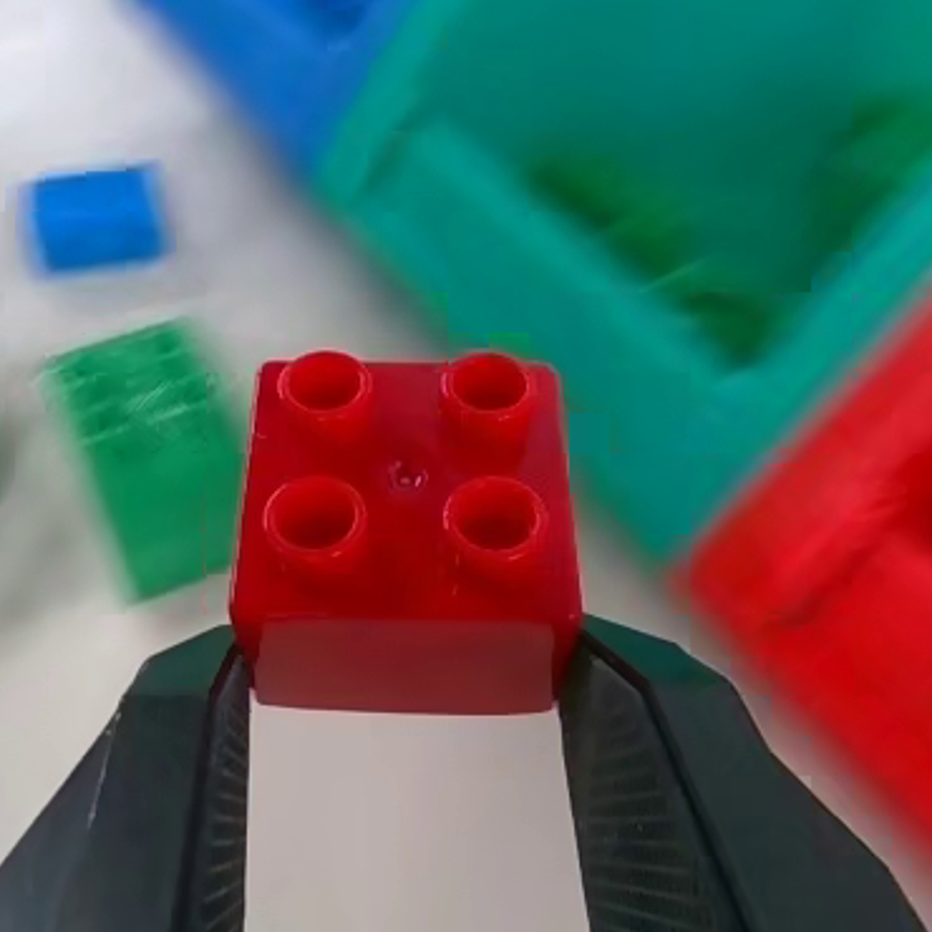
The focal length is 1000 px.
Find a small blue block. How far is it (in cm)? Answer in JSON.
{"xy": [91, 220], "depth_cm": 23.9}
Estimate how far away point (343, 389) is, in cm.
10.4
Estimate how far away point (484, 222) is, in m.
0.19
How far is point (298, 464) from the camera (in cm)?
10.1
